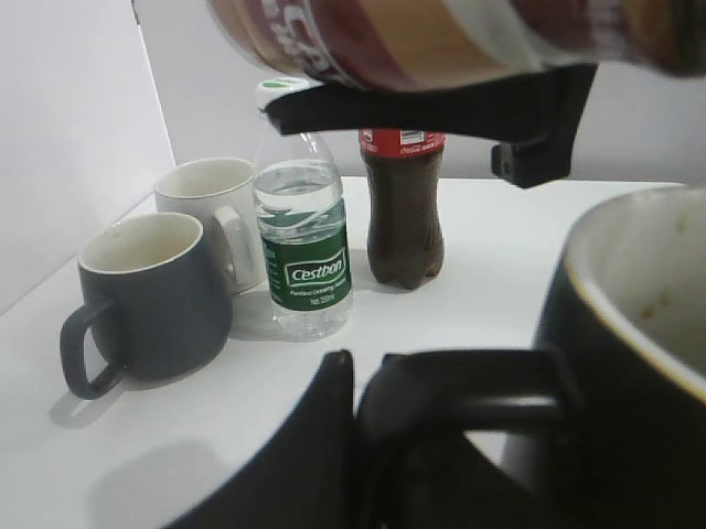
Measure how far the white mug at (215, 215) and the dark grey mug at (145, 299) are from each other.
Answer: 9.7 cm
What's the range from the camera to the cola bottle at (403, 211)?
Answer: 40.2 cm
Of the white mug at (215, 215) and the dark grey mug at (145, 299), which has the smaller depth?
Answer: the dark grey mug
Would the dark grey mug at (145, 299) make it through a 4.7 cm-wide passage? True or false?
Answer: false
